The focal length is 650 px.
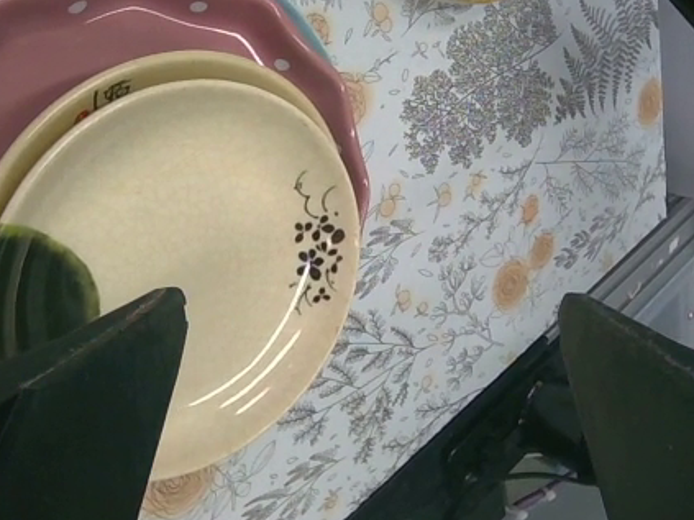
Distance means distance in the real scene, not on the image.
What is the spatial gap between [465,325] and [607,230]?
0.596 ft

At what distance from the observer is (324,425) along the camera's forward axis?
0.379 meters

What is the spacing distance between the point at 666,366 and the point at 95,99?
0.174 metres

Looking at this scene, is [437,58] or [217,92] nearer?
[217,92]

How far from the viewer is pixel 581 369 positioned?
5.24 inches

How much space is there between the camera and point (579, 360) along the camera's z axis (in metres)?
0.134

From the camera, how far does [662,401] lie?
0.315 feet

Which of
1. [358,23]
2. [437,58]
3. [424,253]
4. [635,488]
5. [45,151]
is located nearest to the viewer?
[635,488]

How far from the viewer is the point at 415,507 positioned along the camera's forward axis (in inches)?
17.86

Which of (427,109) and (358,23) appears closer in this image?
(358,23)

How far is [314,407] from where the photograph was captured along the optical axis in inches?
14.58

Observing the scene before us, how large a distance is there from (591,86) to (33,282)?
1.345ft

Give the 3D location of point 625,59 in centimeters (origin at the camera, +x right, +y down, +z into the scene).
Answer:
(22.1, -15.8, 49.0)

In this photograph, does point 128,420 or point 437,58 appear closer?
point 128,420

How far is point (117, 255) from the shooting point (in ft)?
0.747

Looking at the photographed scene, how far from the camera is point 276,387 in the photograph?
281 mm

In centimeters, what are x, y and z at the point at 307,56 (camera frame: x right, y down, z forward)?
(-1.7, -8.7, 27.1)

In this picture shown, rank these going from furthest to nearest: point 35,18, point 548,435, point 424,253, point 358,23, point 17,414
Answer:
point 548,435 → point 424,253 → point 358,23 → point 35,18 → point 17,414

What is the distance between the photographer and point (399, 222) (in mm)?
377

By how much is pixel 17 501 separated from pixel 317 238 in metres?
0.204

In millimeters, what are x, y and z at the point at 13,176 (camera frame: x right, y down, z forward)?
(-95, -24, 187)

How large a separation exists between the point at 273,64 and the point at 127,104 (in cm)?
9.1

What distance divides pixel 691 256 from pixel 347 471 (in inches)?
17.99
